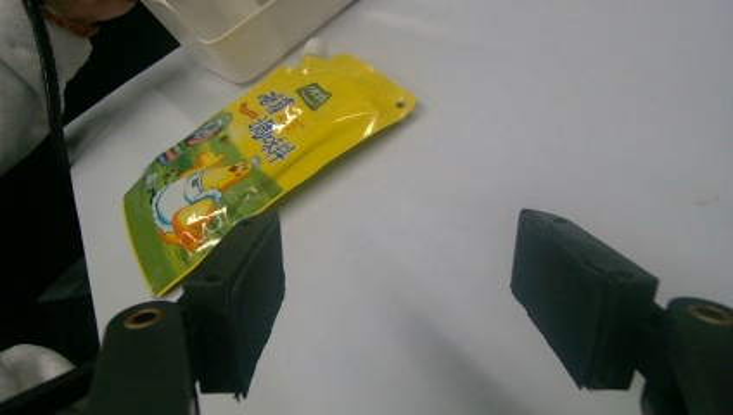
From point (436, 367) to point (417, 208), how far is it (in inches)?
3.19

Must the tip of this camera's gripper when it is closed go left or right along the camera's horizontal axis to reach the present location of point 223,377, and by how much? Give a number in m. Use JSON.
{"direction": "left", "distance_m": 0.035}

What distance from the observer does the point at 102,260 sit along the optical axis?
27.3 centimetres

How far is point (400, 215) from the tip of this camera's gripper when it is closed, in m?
0.089

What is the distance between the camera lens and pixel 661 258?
0.471 ft

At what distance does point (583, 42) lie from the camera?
0.233m

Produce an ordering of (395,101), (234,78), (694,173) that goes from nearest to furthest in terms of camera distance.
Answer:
(694,173) < (395,101) < (234,78)

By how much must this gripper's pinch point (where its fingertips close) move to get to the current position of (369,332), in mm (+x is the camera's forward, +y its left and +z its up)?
(54, 7, -47)

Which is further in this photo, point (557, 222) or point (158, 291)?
point (158, 291)

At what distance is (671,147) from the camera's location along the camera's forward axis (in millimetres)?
170

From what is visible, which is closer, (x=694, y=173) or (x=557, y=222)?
(x=557, y=222)

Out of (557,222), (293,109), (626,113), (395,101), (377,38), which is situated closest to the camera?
(557,222)

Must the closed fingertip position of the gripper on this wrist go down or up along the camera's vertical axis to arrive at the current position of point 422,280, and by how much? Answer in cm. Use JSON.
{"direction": "down", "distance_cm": 2.5}

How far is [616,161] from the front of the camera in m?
0.175

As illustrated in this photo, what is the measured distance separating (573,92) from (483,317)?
0.142 metres

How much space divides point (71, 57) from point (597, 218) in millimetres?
471

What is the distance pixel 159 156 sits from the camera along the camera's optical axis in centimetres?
29.1

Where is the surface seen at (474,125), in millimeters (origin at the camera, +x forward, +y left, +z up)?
(221, -65, 49)

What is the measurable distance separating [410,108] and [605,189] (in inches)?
4.75

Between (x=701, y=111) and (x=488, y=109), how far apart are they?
0.099 m

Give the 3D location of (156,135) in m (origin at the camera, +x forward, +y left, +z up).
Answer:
(0.366, 0.205, 0.072)

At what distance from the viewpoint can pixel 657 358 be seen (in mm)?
62

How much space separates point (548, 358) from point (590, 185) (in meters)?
0.083

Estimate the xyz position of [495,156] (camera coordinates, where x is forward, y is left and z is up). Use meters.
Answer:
(0.202, -0.070, 0.028)

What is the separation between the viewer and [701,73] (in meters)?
0.189

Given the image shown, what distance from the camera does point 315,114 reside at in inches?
10.25

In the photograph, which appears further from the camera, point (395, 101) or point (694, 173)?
point (395, 101)
